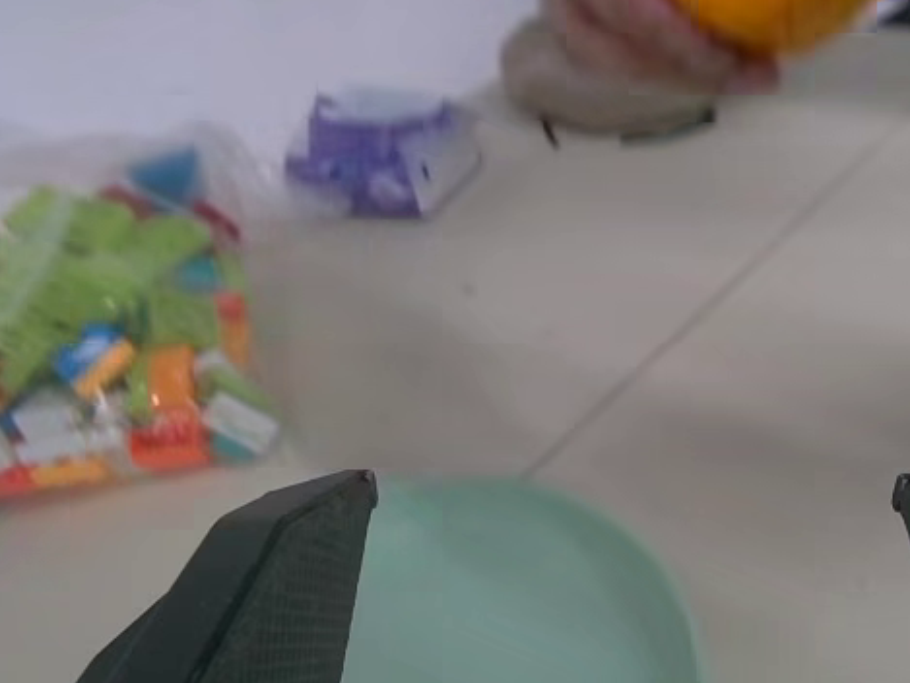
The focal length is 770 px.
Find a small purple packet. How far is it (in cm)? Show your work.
Position in the image: (375, 154)
Endpoints: (292, 147), (480, 161)
Size in the image = √((480 - 292)² + (161 - 147)²) = 189 px
Real size ≈ 14.0 cm
Distance from the camera = focal length · real size / size in the image = 770 · 14.0 / 189 = 57.0 cm
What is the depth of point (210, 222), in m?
0.452
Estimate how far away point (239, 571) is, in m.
0.068
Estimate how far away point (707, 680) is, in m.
0.253
